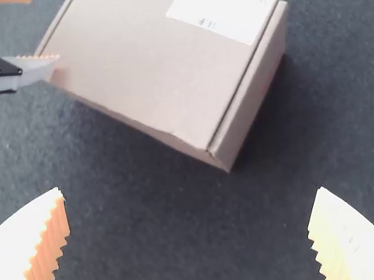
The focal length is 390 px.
What's the distance from my viewpoint to point (213, 5)?
A. 0.122 meters B. 0.055 meters C. 0.267 meters D. 0.586 meters
C.
Distance from point (351, 99) to the white label at (225, 9)?
A. 0.146 meters B. 0.072 meters
A.
Farther one, the white label at (225, 9) or point (318, 95)?
A. the white label at (225, 9) B. point (318, 95)
B.
i need the depth for point (351, 99)
A. 0.157 meters B. 0.323 meters
B.
What's the distance from my viewpoint to point (100, 90)?
A. 0.280 meters B. 0.527 meters C. 0.993 meters
A.
From where this photo was taken, how far away is point (340, 7)?
A. 0.208 meters B. 0.126 meters C. 0.343 meters
C.
What's the range from the camera to point (255, 206)?
A. 0.036 meters B. 0.155 meters C. 0.323 meters D. 0.074 meters
C.
What is the depth value of point (72, 279)?
A. 0.343 meters B. 0.742 meters C. 1.607 meters D. 3.479 meters
A.
